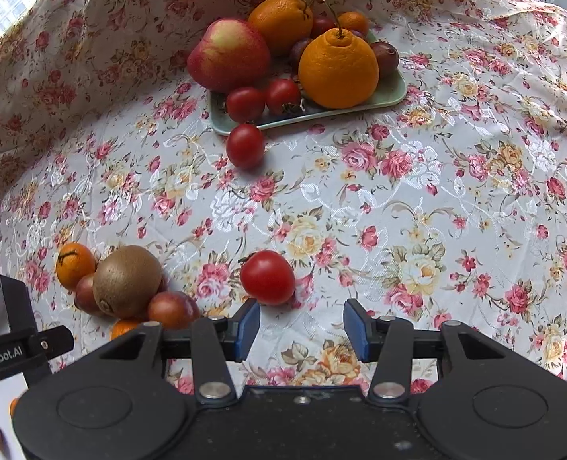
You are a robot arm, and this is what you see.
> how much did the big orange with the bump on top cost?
can't tell its price from a photo.
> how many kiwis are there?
just one
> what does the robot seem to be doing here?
picking up and sorting produce
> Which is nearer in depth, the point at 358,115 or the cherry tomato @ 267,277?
Should be the cherry tomato @ 267,277.
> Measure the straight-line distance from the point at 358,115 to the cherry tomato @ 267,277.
approx 158 millimeters
